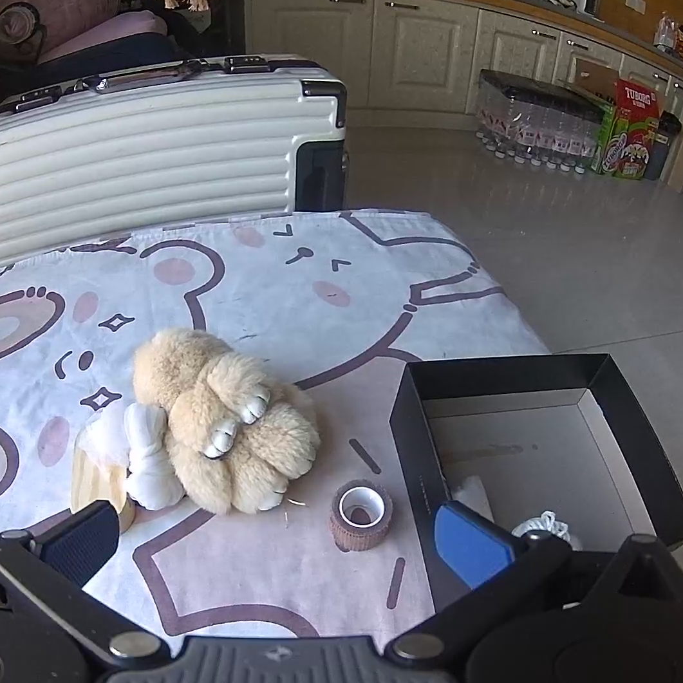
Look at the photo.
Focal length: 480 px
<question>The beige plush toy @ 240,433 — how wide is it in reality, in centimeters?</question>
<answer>9.4 cm</answer>
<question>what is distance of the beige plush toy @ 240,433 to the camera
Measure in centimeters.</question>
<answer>31.9 cm</answer>
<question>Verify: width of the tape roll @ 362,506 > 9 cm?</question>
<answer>nope</answer>
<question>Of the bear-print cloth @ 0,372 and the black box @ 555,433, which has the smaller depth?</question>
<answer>the black box</answer>
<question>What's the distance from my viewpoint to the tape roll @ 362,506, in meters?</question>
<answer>0.332 m</answer>
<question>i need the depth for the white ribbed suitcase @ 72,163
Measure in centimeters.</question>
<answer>47.1 cm</answer>
